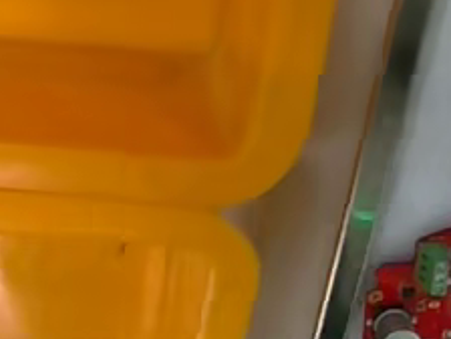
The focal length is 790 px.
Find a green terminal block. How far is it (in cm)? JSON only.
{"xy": [431, 269], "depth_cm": 31.4}
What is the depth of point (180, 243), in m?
0.240
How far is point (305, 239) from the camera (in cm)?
32.2
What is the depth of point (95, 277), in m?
0.322
